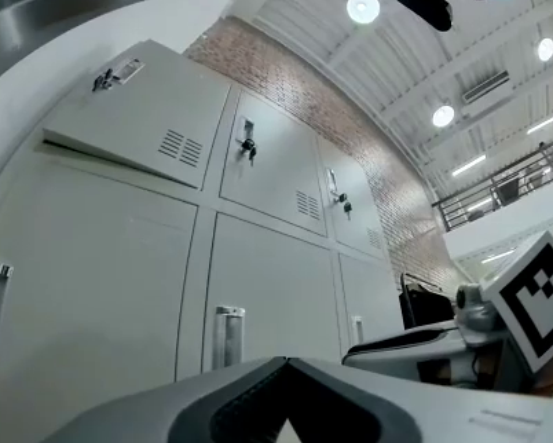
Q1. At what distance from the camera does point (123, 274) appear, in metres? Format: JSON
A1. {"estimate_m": 0.205}

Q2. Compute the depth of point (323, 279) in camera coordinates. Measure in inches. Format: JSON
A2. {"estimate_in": 15.8}

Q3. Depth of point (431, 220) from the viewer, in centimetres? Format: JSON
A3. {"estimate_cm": 348.7}

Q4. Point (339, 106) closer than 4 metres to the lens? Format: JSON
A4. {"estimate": true}

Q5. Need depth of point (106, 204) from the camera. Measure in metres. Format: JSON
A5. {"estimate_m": 0.230}

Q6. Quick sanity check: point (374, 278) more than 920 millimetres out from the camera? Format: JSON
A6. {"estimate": false}

